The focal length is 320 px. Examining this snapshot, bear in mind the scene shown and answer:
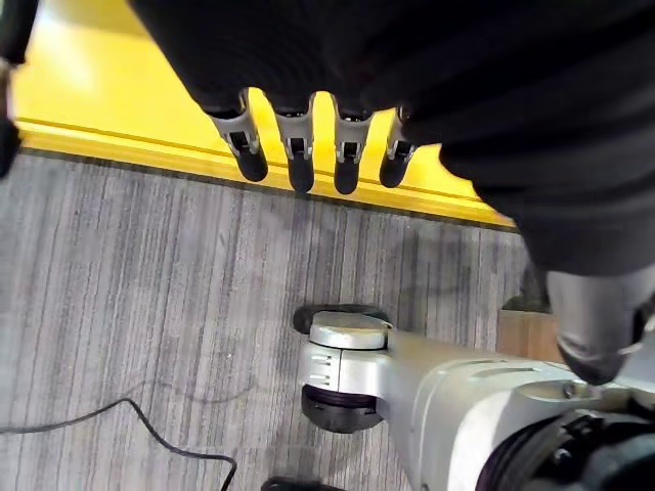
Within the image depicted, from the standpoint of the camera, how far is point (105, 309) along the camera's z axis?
0.547 m

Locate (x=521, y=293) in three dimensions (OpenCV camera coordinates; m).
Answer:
(0.379, 0.060, 0.648)

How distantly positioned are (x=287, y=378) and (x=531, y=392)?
0.489 m

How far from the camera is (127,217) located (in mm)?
565

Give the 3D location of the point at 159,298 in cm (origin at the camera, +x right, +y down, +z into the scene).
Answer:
(-30.6, 6.1, 56.1)

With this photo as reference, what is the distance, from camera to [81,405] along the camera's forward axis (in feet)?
1.735

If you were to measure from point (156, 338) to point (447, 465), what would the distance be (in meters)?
0.541

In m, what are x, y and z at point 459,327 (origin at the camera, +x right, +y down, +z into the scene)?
(0.244, 0.126, 0.624)

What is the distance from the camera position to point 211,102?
0.291 ft

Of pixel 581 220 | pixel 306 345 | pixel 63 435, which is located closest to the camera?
pixel 581 220

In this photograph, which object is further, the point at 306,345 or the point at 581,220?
the point at 306,345

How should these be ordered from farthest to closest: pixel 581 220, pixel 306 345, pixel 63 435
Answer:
pixel 63 435 → pixel 306 345 → pixel 581 220

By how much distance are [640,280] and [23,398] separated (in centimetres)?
76.3

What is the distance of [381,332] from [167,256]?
0.435 m

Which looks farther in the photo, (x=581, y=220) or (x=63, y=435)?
(x=63, y=435)

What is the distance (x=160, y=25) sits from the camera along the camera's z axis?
0.202 ft

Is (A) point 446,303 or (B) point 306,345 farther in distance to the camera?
(A) point 446,303

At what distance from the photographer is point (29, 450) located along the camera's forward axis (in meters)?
0.511

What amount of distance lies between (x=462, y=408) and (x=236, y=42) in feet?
0.562

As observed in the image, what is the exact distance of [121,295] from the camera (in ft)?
1.812

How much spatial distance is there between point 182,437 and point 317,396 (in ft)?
1.265

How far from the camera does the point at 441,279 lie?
628mm

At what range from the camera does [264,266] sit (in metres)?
0.587
